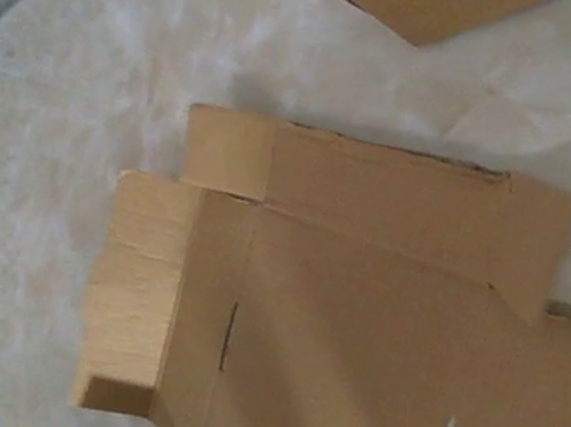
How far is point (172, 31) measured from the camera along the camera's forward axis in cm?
46.3

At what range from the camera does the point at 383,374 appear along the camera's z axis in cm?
30.0

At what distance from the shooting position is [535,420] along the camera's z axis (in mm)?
246

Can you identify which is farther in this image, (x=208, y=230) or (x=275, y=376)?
(x=208, y=230)

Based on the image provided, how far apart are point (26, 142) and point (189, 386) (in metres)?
0.312

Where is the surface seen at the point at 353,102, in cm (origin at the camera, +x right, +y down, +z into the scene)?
(3.4, -5.4, 33.6)

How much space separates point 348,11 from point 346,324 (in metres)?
0.156

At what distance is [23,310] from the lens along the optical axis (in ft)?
1.888

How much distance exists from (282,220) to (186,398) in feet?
0.416

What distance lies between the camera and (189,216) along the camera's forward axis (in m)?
0.418

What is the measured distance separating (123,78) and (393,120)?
0.831ft

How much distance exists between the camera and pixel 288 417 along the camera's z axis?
0.340 m

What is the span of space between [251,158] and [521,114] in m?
0.147

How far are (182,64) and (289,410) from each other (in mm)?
233

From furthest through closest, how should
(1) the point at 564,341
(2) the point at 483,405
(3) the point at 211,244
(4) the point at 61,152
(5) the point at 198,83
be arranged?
1. (4) the point at 61,152
2. (5) the point at 198,83
3. (3) the point at 211,244
4. (2) the point at 483,405
5. (1) the point at 564,341

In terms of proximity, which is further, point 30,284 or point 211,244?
point 30,284

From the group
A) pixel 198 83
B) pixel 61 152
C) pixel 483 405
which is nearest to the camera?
pixel 483 405

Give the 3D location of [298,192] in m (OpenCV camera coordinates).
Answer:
(0.007, -0.010, 0.352)

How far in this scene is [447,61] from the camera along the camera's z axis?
0.977 feet

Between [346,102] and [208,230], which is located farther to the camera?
[208,230]

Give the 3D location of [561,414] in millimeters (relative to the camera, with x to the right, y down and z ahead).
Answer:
(101, 74, 238)

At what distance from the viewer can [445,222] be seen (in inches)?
11.00

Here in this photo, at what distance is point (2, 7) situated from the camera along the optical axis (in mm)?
701
